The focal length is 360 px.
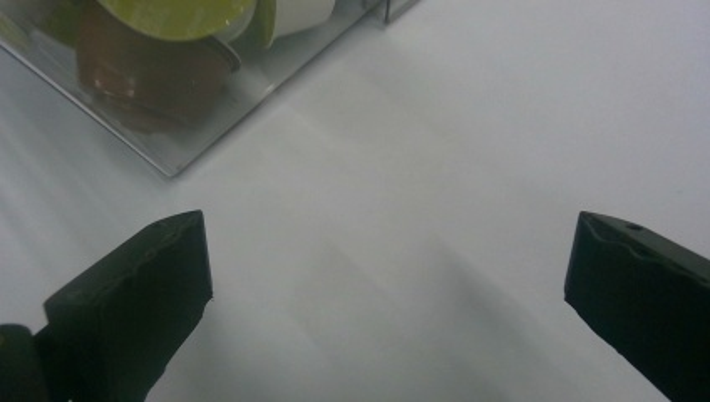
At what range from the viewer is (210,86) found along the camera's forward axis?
13.1cm

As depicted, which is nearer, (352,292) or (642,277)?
(642,277)

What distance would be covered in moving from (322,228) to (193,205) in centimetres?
4.9

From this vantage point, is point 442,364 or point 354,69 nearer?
point 442,364

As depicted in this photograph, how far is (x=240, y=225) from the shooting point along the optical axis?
0.436 feet

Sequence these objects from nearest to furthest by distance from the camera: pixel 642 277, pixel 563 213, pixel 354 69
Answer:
1. pixel 642 277
2. pixel 563 213
3. pixel 354 69

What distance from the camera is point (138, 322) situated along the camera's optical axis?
0.207 ft

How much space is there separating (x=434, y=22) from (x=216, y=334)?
0.16 meters

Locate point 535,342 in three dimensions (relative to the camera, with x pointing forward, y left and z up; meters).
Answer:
(0.119, -0.060, -0.046)

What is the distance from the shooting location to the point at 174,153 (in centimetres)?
14.4

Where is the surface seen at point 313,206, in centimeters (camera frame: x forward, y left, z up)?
(13.6, 1.5, -0.2)

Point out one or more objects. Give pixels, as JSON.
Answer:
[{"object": "brown capsule", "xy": [141, 71]}]

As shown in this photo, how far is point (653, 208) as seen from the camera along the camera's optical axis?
13.8 centimetres

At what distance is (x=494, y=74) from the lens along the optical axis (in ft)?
0.53

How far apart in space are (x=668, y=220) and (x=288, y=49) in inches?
6.68

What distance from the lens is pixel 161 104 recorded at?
11.8 cm

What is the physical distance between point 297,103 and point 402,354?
106 mm

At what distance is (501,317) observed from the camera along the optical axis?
0.12m
